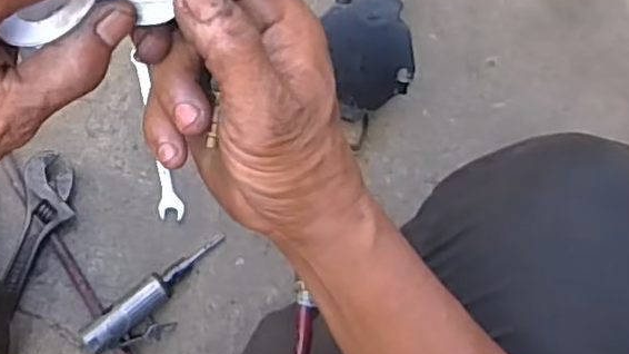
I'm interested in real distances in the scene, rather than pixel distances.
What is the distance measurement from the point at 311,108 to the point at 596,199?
0.189 metres

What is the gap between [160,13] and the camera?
265mm

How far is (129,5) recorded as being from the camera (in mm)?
255

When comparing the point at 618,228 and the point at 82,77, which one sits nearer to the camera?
the point at 82,77

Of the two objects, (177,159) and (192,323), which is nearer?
(177,159)

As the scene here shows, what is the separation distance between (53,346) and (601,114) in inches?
25.91

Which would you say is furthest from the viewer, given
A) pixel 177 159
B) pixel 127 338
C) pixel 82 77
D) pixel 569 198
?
pixel 127 338

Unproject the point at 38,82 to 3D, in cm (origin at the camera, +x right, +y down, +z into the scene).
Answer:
(-10.1, -3.4, 24.5)

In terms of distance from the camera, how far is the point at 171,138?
0.289m

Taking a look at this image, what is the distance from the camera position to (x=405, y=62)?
74.2cm

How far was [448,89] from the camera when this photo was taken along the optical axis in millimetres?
835

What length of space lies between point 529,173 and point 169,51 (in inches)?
8.80

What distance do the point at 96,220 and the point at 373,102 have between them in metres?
0.322

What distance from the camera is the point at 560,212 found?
399mm

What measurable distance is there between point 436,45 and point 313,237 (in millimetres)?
568

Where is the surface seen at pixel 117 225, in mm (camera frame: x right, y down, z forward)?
(-215, 53, 759)

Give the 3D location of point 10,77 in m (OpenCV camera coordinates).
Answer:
(-0.111, -0.036, 0.244)

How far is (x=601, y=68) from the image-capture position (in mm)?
869

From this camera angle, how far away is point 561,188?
40.3 centimetres

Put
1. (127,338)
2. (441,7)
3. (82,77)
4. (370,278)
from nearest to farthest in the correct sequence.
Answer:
(82,77)
(370,278)
(127,338)
(441,7)

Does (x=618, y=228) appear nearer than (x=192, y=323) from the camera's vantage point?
Yes

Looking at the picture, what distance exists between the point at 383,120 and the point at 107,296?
362 millimetres

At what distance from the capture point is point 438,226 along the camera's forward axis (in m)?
0.445
